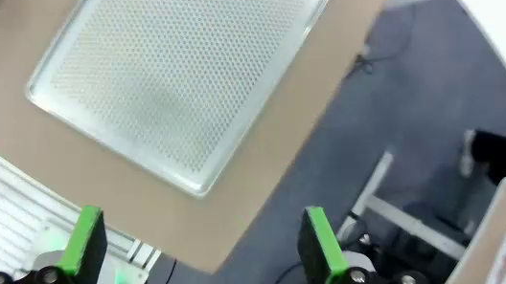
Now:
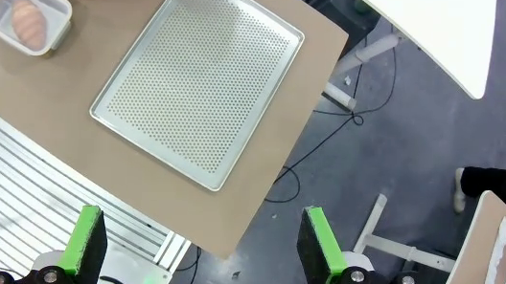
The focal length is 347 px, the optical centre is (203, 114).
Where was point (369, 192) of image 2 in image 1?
[373, 149]
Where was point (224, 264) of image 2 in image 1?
hidden
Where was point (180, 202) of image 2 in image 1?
[154, 209]
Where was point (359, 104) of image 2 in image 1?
[372, 51]
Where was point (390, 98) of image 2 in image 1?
[405, 46]
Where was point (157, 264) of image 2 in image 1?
[131, 261]
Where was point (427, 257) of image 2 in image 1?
[433, 236]
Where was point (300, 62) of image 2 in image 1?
[325, 20]
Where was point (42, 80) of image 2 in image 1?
out of view
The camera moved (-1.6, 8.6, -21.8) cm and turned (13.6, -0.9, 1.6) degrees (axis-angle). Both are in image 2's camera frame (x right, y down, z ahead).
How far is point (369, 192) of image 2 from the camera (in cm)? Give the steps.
Match in image 1: (373, 149)
Lens distortion: too large to triangulate
Depth ≈ 169.0 cm
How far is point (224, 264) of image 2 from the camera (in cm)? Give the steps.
Match in image 1: hidden, so can't triangulate
Depth ≈ 155.7 cm
